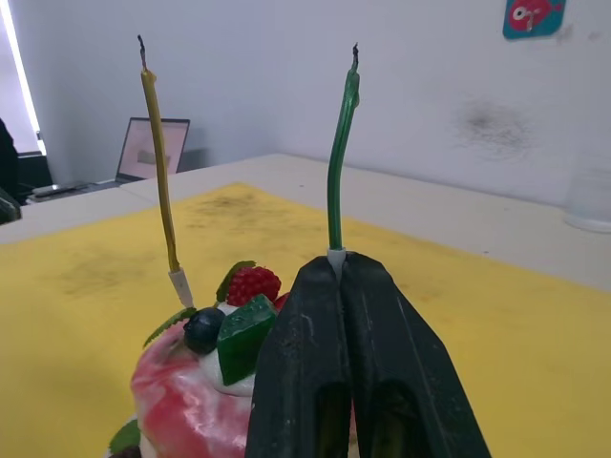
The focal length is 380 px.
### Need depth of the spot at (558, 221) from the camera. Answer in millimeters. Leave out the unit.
456

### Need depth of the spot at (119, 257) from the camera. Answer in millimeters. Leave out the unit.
345

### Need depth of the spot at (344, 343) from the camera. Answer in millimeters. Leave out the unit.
64

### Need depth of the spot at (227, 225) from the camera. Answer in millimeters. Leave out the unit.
417

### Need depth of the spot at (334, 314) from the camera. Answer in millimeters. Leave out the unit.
69

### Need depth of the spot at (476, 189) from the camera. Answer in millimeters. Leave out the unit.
591

